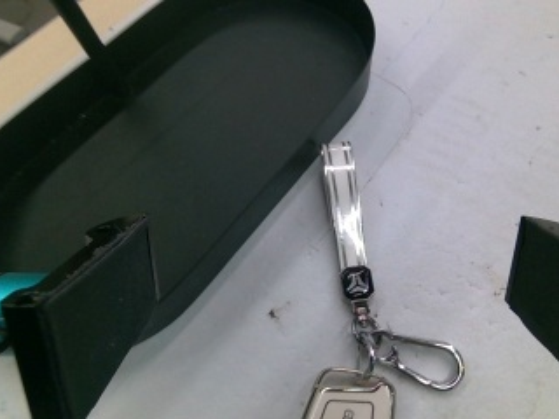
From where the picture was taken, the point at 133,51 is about 261 millimeters away.
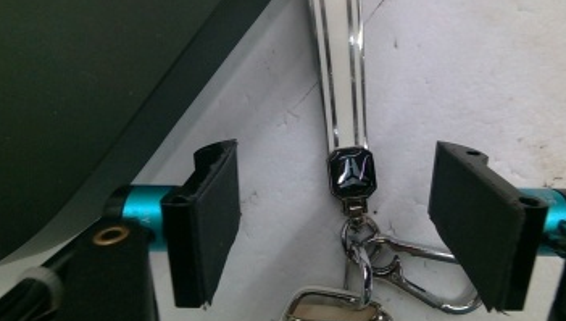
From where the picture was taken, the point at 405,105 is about 124 millimeters away.
